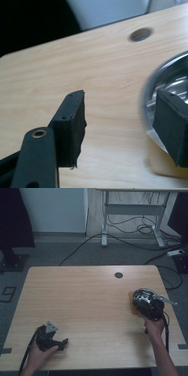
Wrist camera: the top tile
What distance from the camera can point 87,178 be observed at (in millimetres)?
193

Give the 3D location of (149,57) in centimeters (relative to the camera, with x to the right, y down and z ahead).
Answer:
(9.4, -6.2, 28.3)

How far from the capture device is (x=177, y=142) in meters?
0.07

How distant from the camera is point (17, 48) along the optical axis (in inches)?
54.46

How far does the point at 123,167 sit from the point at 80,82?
0.18 meters

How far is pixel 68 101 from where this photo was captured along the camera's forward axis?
3.62 inches

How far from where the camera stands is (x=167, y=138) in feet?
0.28

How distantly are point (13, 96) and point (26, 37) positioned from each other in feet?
3.89

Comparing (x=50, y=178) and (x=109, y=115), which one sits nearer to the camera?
(x=50, y=178)

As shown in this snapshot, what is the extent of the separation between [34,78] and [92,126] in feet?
0.79

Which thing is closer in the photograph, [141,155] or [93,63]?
[141,155]

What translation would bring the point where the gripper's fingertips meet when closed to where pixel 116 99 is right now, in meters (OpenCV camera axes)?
(0.017, 0.002, 0.141)

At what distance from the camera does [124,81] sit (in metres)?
0.27

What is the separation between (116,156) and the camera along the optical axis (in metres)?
0.19

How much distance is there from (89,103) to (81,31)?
179.9 centimetres

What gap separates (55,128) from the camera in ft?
0.24

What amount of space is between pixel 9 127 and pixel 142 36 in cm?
31.1

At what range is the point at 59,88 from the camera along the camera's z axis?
0.34m

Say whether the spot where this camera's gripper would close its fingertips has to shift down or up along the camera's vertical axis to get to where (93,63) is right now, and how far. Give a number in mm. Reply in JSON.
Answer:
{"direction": "up", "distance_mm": 68}

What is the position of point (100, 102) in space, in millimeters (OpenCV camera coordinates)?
(11, 13, 263)

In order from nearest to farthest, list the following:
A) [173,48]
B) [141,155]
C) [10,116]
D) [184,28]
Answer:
[141,155], [173,48], [184,28], [10,116]

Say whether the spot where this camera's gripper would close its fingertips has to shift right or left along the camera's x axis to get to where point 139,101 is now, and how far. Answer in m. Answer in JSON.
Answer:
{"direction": "right", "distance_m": 0.047}

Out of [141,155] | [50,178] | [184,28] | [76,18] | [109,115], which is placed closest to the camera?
[50,178]

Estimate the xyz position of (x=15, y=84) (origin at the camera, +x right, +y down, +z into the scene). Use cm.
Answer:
(-19.7, -2.3, 44.1)

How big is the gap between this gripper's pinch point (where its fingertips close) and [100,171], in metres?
0.11

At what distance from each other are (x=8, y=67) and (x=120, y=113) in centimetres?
44.7

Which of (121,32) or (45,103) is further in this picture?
(121,32)
